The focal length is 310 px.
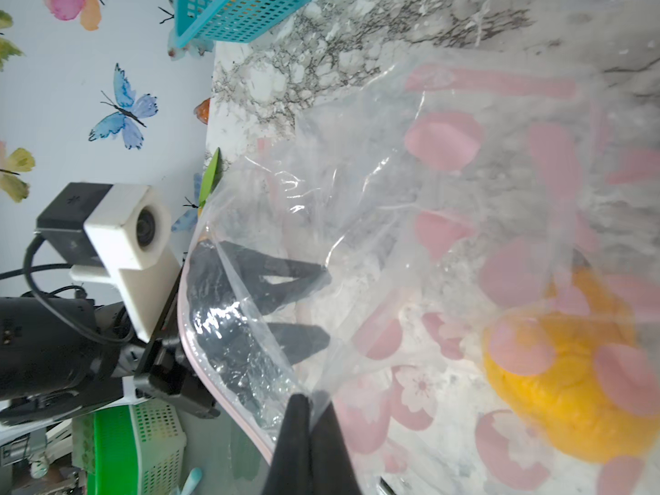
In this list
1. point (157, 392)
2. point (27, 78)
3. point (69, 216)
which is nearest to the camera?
point (69, 216)

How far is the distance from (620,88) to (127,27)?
68.0cm

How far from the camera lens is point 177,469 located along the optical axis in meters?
0.69

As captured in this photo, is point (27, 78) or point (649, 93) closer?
point (649, 93)

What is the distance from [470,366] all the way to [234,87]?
1.684 ft

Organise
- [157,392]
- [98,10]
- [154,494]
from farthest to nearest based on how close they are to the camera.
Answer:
1. [154,494]
2. [98,10]
3. [157,392]

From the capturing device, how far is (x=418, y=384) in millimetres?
230

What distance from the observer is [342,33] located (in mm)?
331

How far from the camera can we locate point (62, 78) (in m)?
0.47

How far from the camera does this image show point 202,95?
62.2cm

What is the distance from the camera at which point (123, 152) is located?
22.00 inches

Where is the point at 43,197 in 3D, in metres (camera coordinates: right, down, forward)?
(-0.517, -0.084, 0.500)

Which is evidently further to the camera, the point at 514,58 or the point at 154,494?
the point at 154,494

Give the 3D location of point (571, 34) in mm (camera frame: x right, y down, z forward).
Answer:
(147, -123, 199)

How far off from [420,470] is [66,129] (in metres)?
0.69

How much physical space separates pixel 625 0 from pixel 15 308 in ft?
1.22

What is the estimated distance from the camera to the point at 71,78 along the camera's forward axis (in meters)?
0.48

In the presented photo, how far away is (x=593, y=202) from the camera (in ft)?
0.62

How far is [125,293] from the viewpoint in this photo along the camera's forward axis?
13.7cm

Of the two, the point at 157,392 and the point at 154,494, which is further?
the point at 154,494

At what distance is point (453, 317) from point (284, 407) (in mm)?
136

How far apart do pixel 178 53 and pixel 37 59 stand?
229mm

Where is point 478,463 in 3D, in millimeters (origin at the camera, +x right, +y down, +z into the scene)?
(97, 134, 218)
